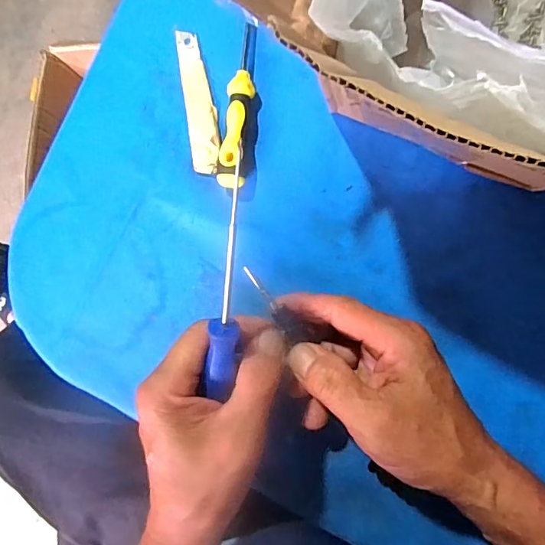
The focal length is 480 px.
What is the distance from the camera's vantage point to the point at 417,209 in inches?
13.12

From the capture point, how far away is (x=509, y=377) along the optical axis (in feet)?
1.031

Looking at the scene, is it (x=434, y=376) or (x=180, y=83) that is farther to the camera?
(x=180, y=83)

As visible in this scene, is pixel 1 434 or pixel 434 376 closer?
pixel 434 376

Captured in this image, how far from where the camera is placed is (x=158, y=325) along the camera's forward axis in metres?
0.363

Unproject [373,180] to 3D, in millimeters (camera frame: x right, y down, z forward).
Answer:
(73, -66, 340)

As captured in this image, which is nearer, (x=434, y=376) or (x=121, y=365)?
(x=434, y=376)

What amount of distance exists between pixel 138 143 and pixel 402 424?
0.918 feet

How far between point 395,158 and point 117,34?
24.2 centimetres

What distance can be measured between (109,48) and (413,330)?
0.322m

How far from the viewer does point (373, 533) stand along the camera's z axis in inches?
12.58

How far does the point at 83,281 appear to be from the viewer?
14.67 inches

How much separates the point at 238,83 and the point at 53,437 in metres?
0.315

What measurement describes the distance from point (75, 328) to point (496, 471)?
303 millimetres

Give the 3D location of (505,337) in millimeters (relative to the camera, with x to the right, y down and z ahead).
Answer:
(155, 43, 317)

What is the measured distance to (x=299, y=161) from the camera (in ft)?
1.155

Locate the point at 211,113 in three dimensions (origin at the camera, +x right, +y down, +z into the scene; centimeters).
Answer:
(-4.6, -12.1, 36.2)

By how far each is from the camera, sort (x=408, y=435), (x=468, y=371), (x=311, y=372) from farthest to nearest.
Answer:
(x=468, y=371) → (x=311, y=372) → (x=408, y=435)

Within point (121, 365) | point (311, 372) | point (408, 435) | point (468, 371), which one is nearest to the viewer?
point (408, 435)

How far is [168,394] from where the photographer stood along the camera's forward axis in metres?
0.261

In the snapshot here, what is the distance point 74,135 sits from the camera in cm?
37.9

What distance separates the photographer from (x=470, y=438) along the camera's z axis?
0.248 metres

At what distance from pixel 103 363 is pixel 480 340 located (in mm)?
275
